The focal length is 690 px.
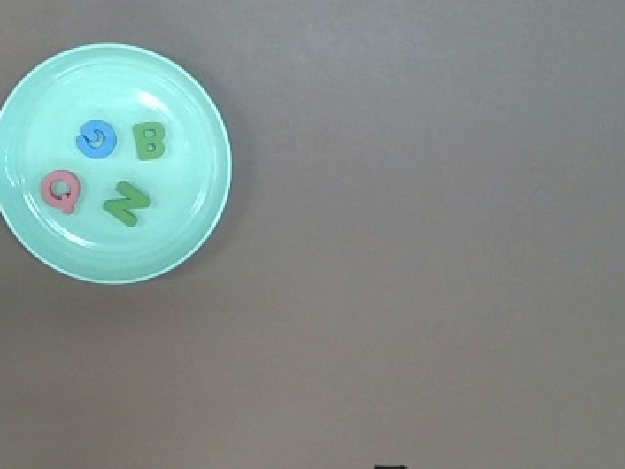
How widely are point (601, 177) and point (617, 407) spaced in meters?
0.220

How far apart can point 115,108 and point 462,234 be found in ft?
1.051

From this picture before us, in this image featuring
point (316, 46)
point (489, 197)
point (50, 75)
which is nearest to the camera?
point (50, 75)

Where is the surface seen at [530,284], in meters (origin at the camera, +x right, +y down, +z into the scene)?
(0.192, 0.044, 0.646)

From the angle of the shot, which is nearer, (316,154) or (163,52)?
(163,52)

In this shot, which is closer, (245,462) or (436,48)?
(436,48)

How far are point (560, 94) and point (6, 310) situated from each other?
1.695ft

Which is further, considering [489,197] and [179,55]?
[489,197]

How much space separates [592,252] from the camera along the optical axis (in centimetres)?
64.8

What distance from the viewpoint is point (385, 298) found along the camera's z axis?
0.628m

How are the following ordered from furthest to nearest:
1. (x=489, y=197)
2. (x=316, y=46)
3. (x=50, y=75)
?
(x=489, y=197)
(x=316, y=46)
(x=50, y=75)

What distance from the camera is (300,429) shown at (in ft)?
2.106

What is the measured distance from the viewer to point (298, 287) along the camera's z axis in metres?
0.615

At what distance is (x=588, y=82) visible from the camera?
0.616 meters

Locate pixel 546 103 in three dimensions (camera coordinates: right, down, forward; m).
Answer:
(0.197, -0.112, 0.615)

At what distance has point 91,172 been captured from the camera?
56.3 cm

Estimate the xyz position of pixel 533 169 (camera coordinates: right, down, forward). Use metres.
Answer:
(0.189, -0.057, 0.625)

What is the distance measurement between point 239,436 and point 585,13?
475 mm

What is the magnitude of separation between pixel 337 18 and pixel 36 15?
0.248m

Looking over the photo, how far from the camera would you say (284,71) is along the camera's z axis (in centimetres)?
57.6

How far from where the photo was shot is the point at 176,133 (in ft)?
1.861

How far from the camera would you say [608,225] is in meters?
0.646

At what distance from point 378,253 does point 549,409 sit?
226mm
